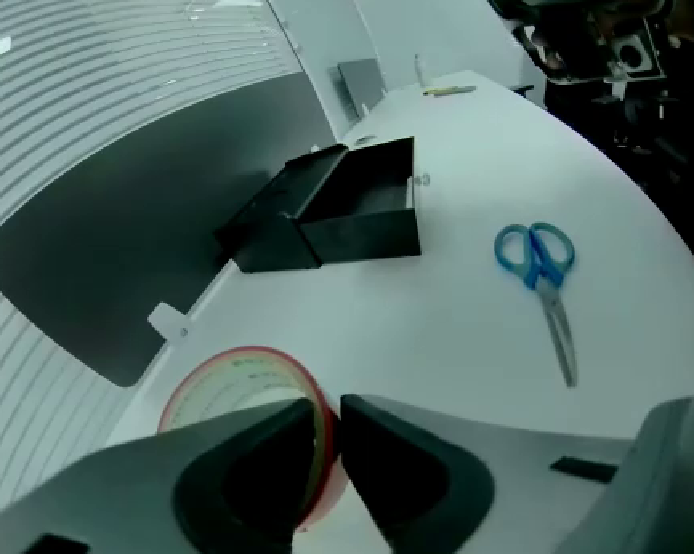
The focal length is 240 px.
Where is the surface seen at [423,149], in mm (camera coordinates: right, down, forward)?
(161, -259, 456)

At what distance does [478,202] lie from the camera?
0.901 ft

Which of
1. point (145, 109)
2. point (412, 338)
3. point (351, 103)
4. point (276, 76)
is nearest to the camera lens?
point (412, 338)

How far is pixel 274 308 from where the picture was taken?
10.45 inches

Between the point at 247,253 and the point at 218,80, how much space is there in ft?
1.22

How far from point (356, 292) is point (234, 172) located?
303 millimetres

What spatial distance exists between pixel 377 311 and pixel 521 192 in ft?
0.77

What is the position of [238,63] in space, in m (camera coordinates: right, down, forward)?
(-0.225, -0.467, 0.386)

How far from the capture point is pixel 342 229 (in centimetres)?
24.5

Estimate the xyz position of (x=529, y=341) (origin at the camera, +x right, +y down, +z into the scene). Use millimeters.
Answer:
(128, 45, 148)

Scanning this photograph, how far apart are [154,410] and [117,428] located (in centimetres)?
7.5

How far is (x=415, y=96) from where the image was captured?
96.2 cm

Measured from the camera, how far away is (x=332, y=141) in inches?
27.02

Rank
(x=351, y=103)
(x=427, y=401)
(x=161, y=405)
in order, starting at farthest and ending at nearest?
(x=351, y=103), (x=161, y=405), (x=427, y=401)

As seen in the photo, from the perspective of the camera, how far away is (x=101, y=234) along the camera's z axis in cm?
18.8

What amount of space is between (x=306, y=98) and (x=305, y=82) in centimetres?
5.5

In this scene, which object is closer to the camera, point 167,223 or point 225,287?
point 167,223

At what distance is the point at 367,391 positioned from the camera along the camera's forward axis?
6.52 inches

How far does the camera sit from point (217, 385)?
122 millimetres

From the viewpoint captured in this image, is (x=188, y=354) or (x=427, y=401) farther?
(x=188, y=354)

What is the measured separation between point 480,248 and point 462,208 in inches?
3.01

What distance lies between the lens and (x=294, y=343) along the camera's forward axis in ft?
0.72

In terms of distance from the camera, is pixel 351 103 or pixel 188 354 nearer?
pixel 188 354
